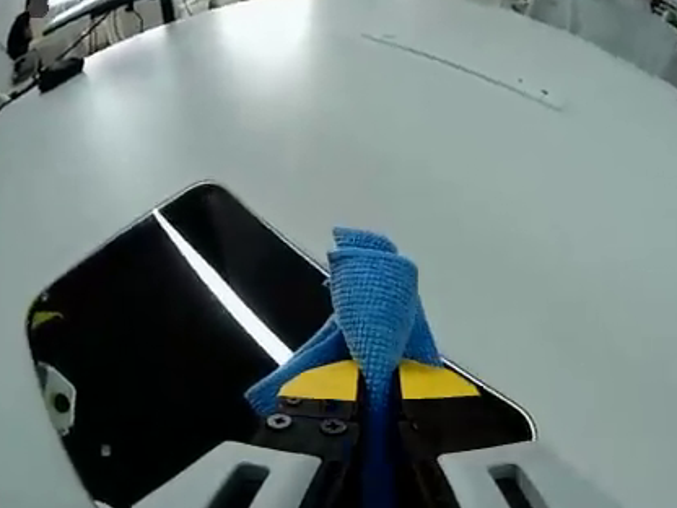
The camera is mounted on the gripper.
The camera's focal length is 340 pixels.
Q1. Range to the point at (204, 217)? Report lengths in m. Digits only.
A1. 0.187

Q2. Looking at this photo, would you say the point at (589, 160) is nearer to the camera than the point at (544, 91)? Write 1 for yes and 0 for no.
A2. 1

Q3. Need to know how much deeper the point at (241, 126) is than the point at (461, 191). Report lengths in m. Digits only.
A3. 0.051

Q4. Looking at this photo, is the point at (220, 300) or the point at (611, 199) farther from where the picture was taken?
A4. point at (611, 199)

